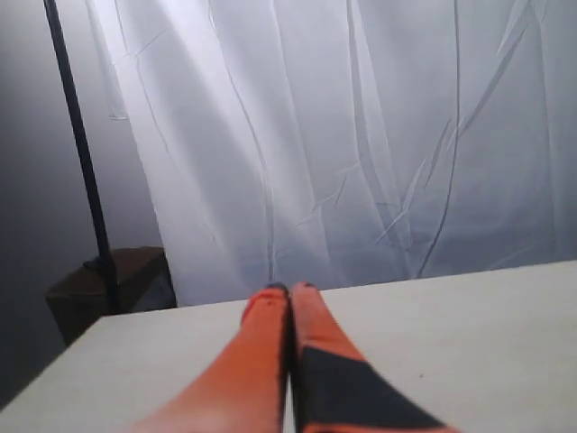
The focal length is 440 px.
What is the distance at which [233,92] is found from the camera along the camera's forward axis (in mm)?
754

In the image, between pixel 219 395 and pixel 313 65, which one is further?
pixel 313 65

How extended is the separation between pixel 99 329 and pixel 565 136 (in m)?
0.819

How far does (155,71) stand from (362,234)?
1.515 feet

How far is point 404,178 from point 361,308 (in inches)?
10.45

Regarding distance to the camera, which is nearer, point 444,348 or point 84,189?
point 444,348

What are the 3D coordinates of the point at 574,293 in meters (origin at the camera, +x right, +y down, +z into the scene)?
(0.373, 0.126, 0.581)

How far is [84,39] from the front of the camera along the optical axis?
0.803 meters

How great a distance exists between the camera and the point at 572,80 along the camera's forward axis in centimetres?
72.5

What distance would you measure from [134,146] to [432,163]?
1.840ft

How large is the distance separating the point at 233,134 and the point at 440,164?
366 mm

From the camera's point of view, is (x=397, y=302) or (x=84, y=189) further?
(x=84, y=189)

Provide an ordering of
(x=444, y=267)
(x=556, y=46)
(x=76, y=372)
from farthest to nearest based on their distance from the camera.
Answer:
(x=444, y=267) > (x=556, y=46) > (x=76, y=372)

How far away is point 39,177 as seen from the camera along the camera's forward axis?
0.919m

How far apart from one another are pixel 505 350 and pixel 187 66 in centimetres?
61.4

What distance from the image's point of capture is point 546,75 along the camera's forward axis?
0.726 meters

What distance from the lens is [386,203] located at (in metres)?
0.801

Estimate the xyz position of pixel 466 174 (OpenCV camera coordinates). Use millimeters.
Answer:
(312, -38, 776)

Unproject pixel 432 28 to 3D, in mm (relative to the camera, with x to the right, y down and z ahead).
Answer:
(232, -268, 714)

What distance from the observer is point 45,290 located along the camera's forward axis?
978mm

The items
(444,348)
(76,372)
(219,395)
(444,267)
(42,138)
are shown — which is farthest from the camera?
(42,138)

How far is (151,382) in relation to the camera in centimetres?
54.2

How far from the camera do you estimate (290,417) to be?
98mm
